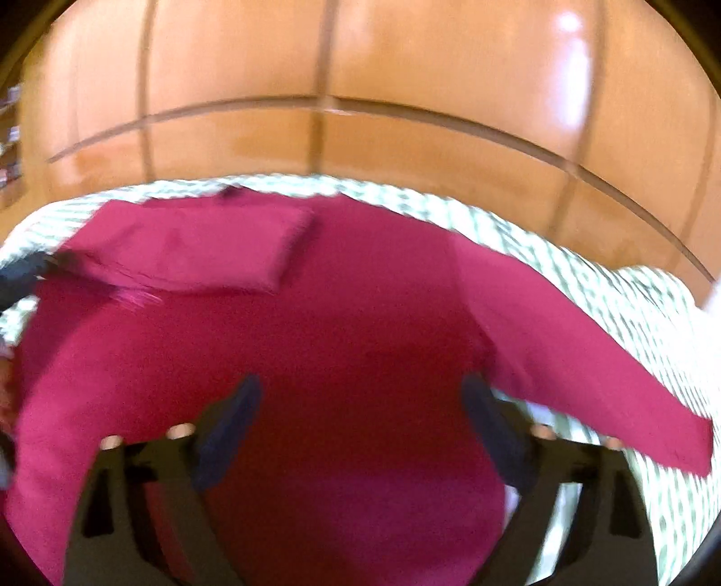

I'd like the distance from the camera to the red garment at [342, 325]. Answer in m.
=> ~0.188 metres
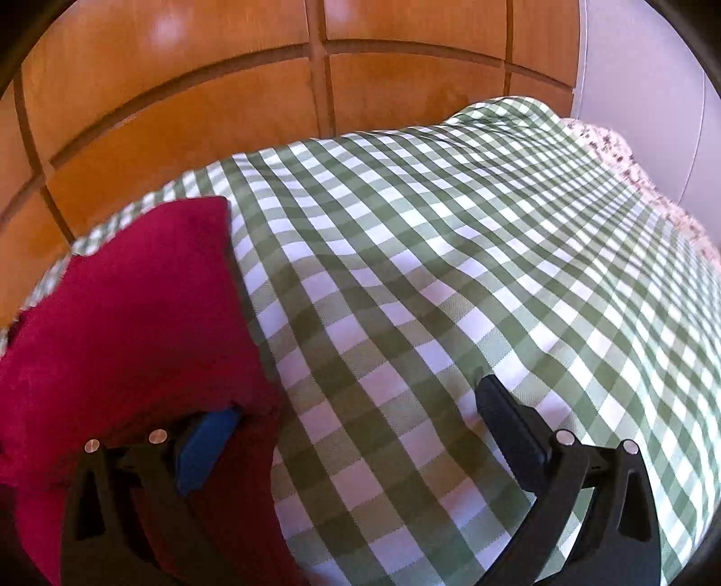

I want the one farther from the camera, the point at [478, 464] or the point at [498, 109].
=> the point at [498, 109]
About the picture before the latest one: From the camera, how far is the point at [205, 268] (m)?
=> ~0.202 metres
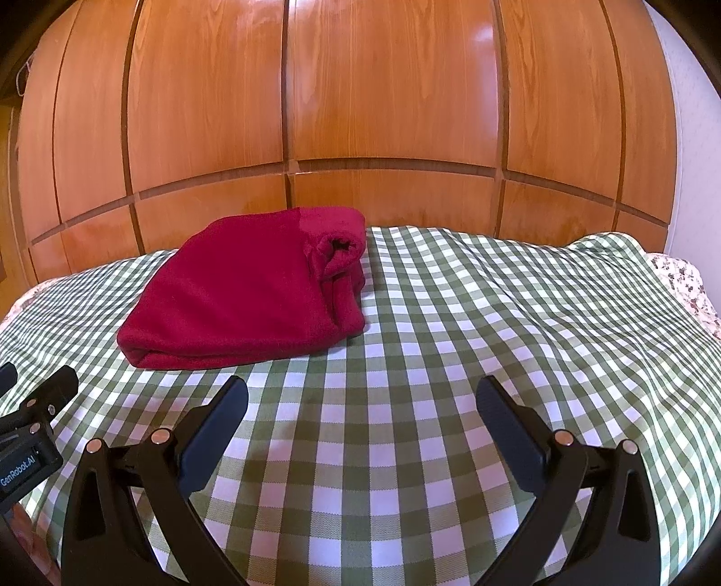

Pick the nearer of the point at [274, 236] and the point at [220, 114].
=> the point at [274, 236]
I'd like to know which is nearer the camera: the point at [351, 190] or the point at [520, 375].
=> the point at [520, 375]
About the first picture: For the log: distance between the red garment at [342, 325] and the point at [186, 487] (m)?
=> ~0.147 metres
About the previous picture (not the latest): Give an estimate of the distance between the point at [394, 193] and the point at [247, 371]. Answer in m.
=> ~0.167 metres
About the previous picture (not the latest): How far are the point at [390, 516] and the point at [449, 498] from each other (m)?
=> ~0.023 metres
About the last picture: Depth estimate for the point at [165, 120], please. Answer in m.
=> ~0.355 metres
